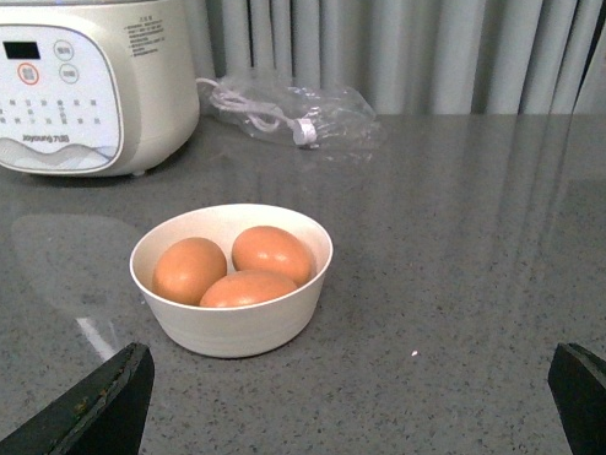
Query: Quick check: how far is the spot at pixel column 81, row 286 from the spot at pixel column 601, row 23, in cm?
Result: approximately 71.3 cm
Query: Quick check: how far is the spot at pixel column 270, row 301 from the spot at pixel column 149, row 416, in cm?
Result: approximately 8.2 cm
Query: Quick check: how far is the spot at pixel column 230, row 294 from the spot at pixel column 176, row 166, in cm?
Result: approximately 31.1 cm
